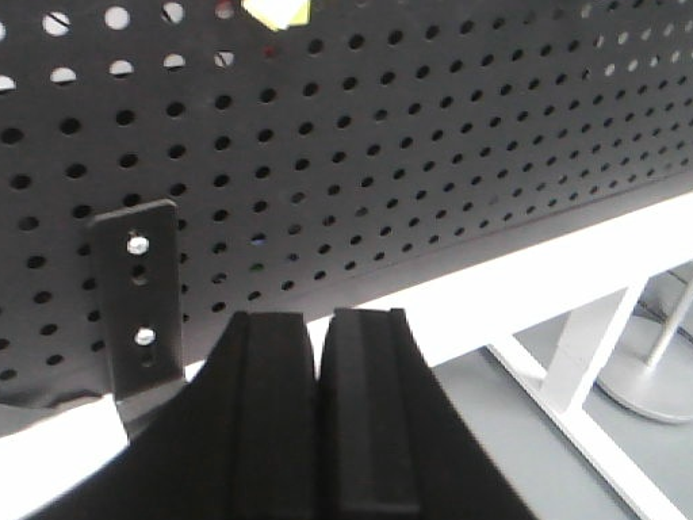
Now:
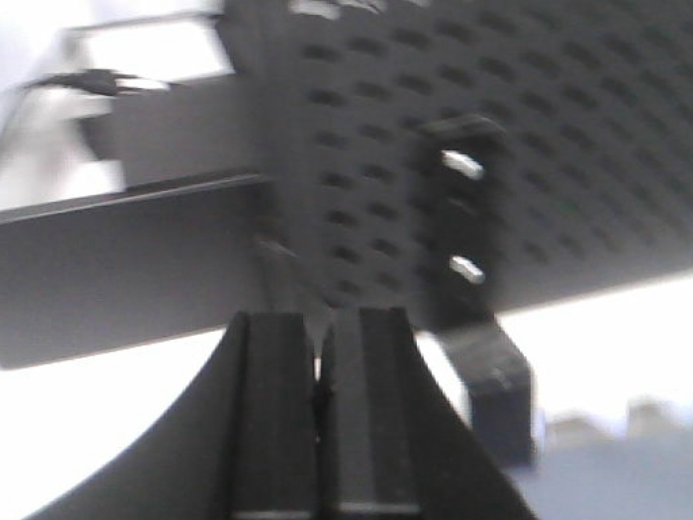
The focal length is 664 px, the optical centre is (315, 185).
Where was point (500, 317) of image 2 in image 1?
[185, 369]
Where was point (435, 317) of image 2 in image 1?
[115, 385]
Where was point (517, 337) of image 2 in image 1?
hidden
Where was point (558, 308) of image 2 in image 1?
hidden
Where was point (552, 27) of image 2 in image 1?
[230, 114]
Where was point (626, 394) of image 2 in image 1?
hidden
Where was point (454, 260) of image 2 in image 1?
[133, 332]
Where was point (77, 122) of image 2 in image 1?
out of view
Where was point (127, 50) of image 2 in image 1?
out of view
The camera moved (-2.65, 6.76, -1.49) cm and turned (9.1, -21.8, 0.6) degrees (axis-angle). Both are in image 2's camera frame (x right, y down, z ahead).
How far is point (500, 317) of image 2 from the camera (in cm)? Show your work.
Match in image 1: (185, 369)
Lens distortion: small
Corrected for the turn = (185, 369) rotated by (-9.1, 21.8, -0.6) degrees = (444, 490)
Disparity in y = 490 - 317 = 173 px
Pixels from centre = 490 - 185 = 305 px
Depth = (focal length * move down - pixels from centre * move ahead) / disparity = (664 * 6.76 - 305 * (-1.49)) / 173 = (4488.64 - (-454.45)) / 173 = 4943.09 / 173 = 28.6 cm
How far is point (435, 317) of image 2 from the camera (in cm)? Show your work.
Match in image 1: (115, 385)
Lens distortion: small
Corrected for the turn = (115, 385) rotated by (-9.1, 21.8, -0.6) degrees = (373, 498)
Disparity in y = 498 - 317 = 181 px
Pixels from centre = 498 - 185 = 313 px
Depth = (focal length * move down - pixels from centre * move ahead) / disparity = (664 * 6.76 - 313 * (-1.49)) / 181 = (4488.64 - (-466.37)) / 181 = 4955.01 / 181 = 27.4 cm
